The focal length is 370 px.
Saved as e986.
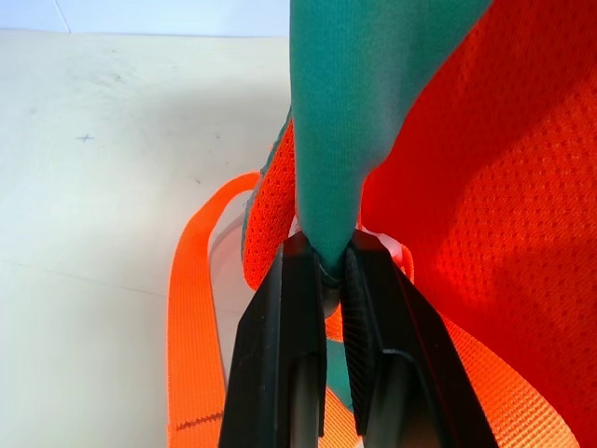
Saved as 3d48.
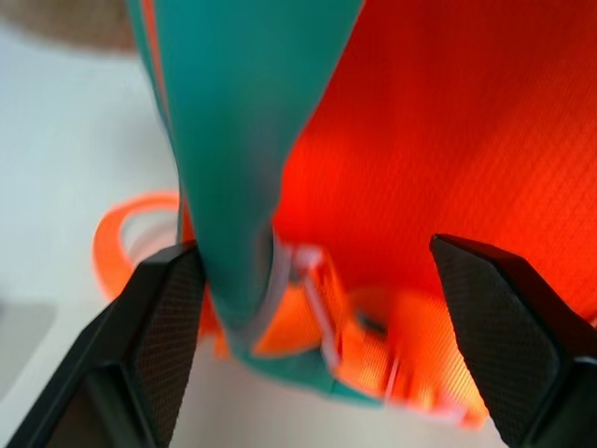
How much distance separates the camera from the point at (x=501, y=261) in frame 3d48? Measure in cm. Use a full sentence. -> The estimated depth of the point at (x=501, y=261) in frame 3d48 from the camera is 7.6 cm.
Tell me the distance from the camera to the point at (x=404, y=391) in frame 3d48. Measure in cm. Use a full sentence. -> From the lens, the point at (x=404, y=391) in frame 3d48 is about 13.7 cm away.
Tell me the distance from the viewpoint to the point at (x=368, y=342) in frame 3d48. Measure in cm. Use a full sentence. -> Measured from the camera, the point at (x=368, y=342) in frame 3d48 is 14.2 cm away.
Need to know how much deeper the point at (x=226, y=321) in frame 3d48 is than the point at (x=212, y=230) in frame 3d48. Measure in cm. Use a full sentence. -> The extra depth of the point at (x=226, y=321) in frame 3d48 over the point at (x=212, y=230) in frame 3d48 is 2.0 cm.
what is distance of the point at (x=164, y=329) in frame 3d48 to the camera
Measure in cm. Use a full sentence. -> Measured from the camera, the point at (x=164, y=329) in frame 3d48 is 6.9 cm away.
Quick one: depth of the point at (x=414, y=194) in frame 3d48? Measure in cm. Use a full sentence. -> The point at (x=414, y=194) in frame 3d48 sits 11.8 cm from the camera.
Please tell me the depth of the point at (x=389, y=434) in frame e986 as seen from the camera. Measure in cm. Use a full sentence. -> The distance between the lens and the point at (x=389, y=434) in frame e986 is 6.4 cm.
